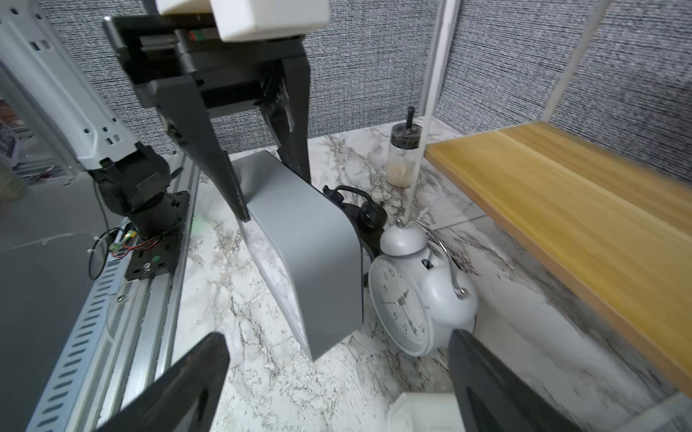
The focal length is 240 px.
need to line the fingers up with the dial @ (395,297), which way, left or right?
right

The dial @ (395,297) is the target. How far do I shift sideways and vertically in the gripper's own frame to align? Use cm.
6.2 cm right, then 11.2 cm down

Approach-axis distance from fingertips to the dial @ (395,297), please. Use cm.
around 13.5 cm

